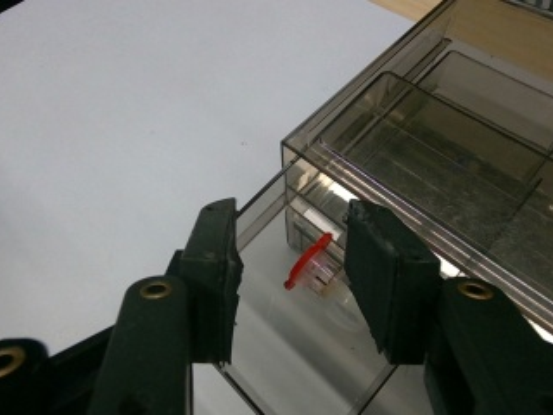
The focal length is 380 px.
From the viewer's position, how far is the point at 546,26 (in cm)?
16.6

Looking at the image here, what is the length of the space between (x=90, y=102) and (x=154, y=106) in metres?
0.057

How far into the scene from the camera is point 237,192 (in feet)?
0.831

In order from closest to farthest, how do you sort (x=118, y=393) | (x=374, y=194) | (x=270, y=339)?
(x=118, y=393) → (x=374, y=194) → (x=270, y=339)

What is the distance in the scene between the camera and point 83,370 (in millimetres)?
65

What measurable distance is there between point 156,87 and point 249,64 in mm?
80

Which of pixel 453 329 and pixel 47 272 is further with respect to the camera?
pixel 47 272

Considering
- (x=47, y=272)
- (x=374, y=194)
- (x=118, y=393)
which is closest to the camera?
(x=118, y=393)

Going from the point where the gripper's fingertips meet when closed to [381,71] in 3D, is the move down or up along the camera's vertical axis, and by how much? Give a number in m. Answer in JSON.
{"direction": "up", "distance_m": 0.063}

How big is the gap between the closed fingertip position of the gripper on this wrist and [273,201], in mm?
38

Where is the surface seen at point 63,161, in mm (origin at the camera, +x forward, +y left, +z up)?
(276, 161, 35)

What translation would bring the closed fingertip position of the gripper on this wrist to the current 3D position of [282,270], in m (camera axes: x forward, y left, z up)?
(0.112, 0.001, -0.031)

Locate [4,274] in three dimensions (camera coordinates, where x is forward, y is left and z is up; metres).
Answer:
(0.235, 0.177, -0.043)

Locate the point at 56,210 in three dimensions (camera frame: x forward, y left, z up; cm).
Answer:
(25.6, 15.5, -0.2)

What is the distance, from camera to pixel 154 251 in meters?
0.236

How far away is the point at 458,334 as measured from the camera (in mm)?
62

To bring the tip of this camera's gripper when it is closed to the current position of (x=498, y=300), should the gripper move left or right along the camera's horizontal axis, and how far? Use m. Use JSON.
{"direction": "right", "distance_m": 0.035}

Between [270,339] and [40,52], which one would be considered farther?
[40,52]

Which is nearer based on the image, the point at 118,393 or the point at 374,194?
the point at 118,393

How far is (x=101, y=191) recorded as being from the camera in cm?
26.1

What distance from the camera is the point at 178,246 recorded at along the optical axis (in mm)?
237

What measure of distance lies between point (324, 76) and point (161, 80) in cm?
13.5

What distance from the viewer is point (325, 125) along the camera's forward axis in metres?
0.146

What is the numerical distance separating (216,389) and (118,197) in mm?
143

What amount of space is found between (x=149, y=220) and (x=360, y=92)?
161mm

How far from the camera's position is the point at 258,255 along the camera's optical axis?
9.09 inches

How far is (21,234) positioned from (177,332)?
24.7 cm
